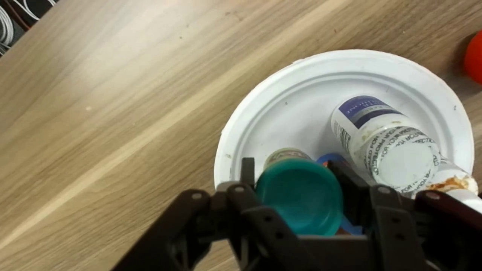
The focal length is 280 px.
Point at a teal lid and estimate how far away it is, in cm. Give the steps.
Position in the image: (301, 199)
Endpoints: (272, 164), (339, 227)
Apparent size = sqrt((339 - 272)^2 + (227 - 164)^2) = 92 px
True size ≈ 4.9 cm
Distance from the camera = focal length * true size / apparent size = 280 * 4.9 / 92 = 14.9 cm
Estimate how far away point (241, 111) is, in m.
0.222
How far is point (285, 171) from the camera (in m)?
0.151
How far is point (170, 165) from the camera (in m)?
0.263
